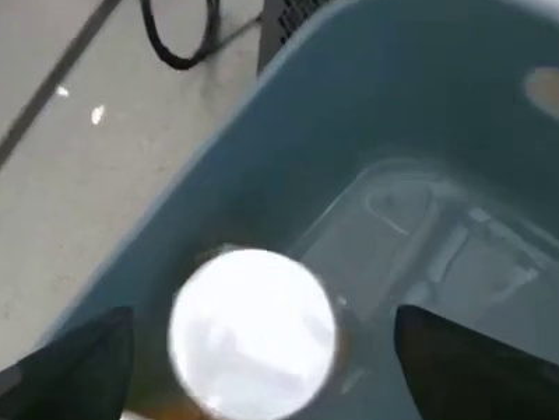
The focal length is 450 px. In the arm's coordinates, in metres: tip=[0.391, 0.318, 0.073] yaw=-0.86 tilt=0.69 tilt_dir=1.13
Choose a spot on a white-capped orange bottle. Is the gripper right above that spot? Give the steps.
White-capped orange bottle: pixel (253, 333)
Going straight down, the gripper lands at: (269, 329)
Offset right in the image ~ -0.004 m
Offset up in the image ~ 0.000 m
Image right, in the arm's axes = (cos(yaw), sin(yaw)) = (cos(-0.86), sin(-0.86)) = (0.652, -0.758)
Image up, in the arm's axes = (-sin(yaw), cos(yaw)) = (0.758, 0.652)
Move = offset right * image right + offset up * image up = -0.004 * (0.652, -0.758) + 0.000 * (0.758, 0.652) = (-0.003, 0.003) m
Goal = tip + move = (0.391, 0.318) + (-0.003, 0.003) = (0.388, 0.321) m
Distance to move = sqrt((-0.003)**2 + 0.003**2) = 0.004 m
Lined up (within 0.02 m)? 0.004 < 0.02, so yes
